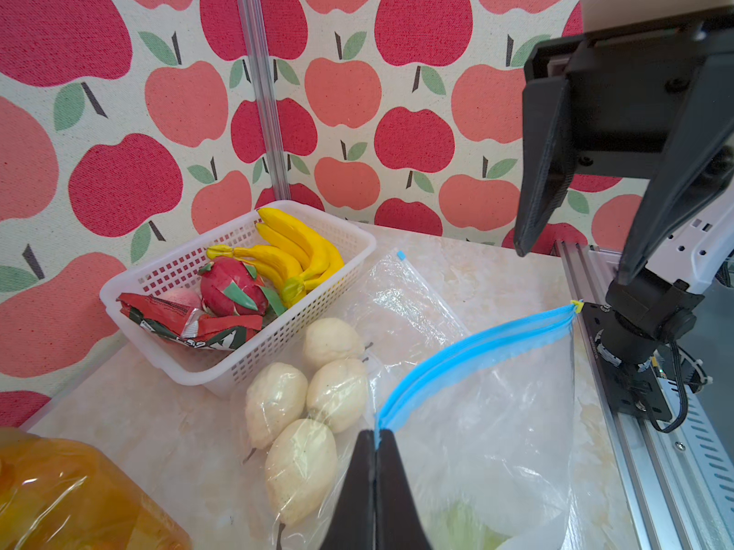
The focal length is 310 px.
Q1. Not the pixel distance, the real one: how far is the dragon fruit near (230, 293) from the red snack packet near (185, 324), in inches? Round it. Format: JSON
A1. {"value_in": 4}

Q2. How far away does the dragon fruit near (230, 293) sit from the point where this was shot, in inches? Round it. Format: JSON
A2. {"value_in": 19}

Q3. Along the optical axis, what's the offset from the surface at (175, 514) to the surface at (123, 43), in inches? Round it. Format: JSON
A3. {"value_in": 5}

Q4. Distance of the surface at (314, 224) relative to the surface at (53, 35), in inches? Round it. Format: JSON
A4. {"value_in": 16}

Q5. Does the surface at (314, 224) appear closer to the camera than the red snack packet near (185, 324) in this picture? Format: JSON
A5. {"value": false}

